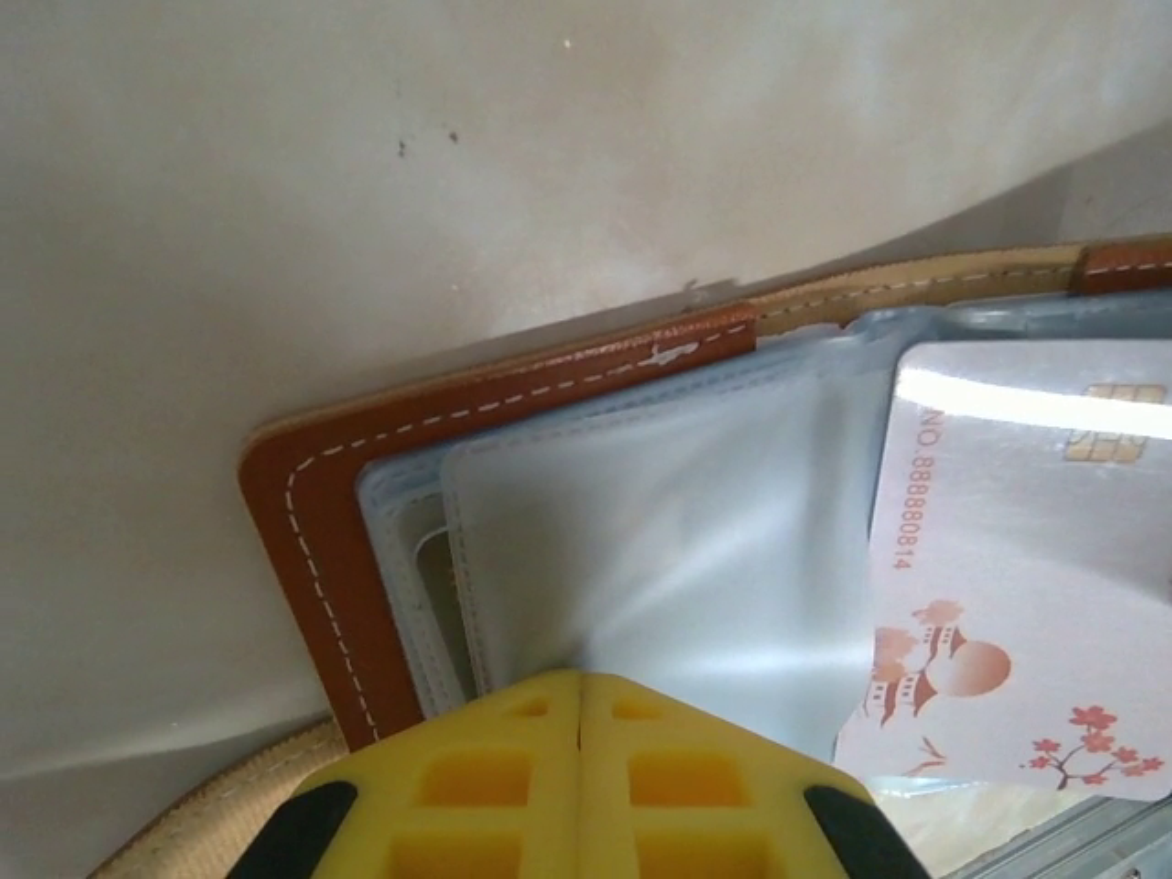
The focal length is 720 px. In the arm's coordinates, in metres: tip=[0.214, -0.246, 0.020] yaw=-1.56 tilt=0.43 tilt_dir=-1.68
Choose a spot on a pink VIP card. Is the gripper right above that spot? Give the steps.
Pink VIP card: at (1022, 522)
Where the gripper would land: (554, 663)
Error right in the image ≈ 0.059 m
Error up in the image ≈ 0.020 m
Image right, in the arm's axes = (cos(yaw), sin(yaw)) = (cos(-1.56), sin(-1.56)) = (0.011, -1.000)
Image up, in the arm's axes = (-sin(yaw), cos(yaw)) = (1.000, 0.011)
Move = error right × image right + error up × image up = 0.059 × (0.011, -1.000) + 0.020 × (1.000, 0.011) = (0.021, -0.059) m
New position = tip + move = (0.214, -0.246) + (0.021, -0.059) = (0.235, -0.305) m
Distance to move = √(0.021² + (-0.059)²) = 0.063 m
Lined up (within 0.02 m)? 0.063 ≥ 0.02, so no
